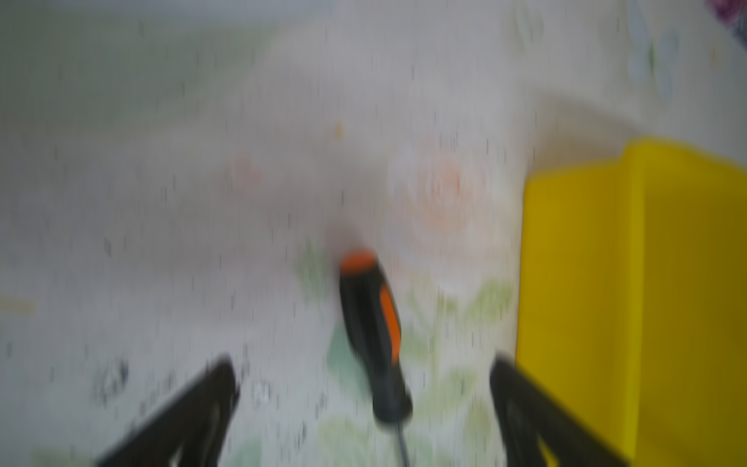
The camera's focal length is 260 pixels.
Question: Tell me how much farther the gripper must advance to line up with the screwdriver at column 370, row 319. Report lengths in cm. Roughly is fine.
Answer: 4 centimetres.

